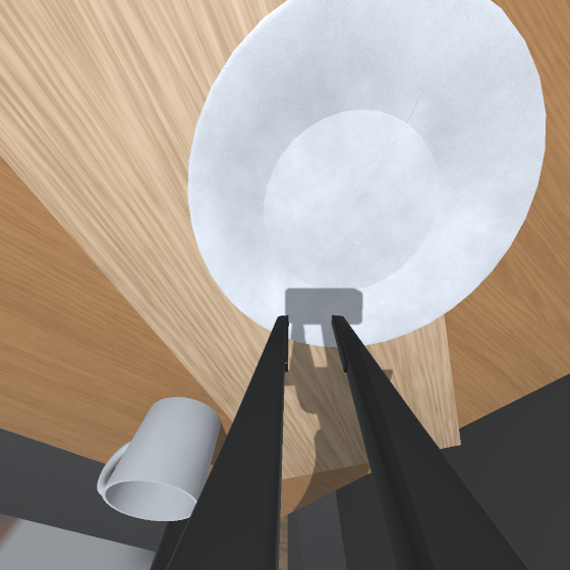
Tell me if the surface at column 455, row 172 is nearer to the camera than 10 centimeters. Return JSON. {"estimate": false}
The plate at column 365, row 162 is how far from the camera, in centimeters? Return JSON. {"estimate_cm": 14.8}
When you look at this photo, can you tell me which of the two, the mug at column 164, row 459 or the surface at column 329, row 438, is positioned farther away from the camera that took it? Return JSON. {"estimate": "surface at column 329, row 438"}
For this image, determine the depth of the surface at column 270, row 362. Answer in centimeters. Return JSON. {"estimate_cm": 8.3}
